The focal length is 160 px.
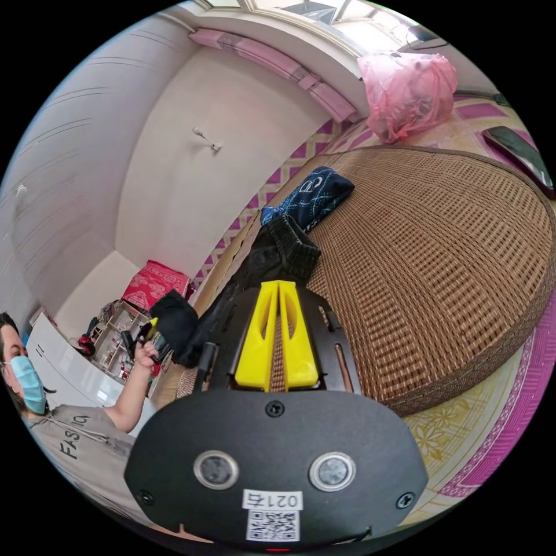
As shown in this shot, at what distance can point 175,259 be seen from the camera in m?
2.687

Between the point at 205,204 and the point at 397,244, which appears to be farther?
the point at 205,204

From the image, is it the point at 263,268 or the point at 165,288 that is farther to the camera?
the point at 165,288

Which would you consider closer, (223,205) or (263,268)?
(263,268)

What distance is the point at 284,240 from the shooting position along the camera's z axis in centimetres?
32.5

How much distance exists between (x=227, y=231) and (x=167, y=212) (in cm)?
108.2

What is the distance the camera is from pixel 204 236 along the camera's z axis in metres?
2.375

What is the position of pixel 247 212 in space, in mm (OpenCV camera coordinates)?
(-462, -950, 2115)

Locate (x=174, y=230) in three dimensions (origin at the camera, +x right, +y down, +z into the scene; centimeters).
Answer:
(-177.0, -85.6, 232.8)

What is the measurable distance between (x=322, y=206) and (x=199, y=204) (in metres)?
2.308

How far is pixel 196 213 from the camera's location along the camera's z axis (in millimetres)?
2139

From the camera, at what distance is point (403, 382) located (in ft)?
0.313

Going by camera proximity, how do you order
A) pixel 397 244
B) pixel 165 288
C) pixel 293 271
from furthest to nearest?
pixel 165 288 > pixel 293 271 > pixel 397 244

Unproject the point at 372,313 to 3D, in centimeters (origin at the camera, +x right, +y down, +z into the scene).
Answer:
(9.7, 3.2, 15.8)

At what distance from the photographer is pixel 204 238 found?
240.2 centimetres

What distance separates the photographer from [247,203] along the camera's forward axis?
203.5cm

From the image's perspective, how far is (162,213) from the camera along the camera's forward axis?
2.120 m

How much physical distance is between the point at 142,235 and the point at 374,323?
361.0 centimetres

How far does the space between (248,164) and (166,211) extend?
1491 mm

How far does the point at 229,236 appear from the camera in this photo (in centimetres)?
235.3

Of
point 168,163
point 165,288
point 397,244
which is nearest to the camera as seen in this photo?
point 397,244

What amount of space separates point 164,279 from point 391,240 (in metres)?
3.385

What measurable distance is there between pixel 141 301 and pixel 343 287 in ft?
10.587
